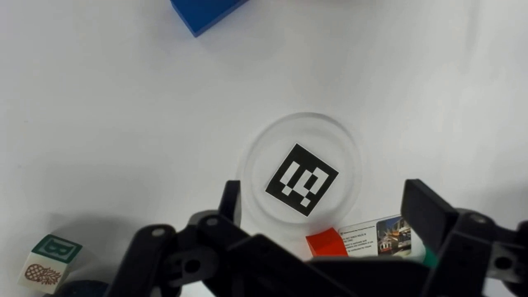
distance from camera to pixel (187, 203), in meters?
Approximately 0.286 m.

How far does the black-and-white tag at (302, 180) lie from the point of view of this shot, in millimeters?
Approximately 300 mm.

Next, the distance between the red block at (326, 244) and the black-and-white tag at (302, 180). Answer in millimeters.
Approximately 65 mm.

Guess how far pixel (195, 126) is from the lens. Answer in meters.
Approximately 0.271 m.

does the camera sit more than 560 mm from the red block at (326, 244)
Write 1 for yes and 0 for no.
0

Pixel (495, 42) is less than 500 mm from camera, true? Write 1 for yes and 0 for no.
1

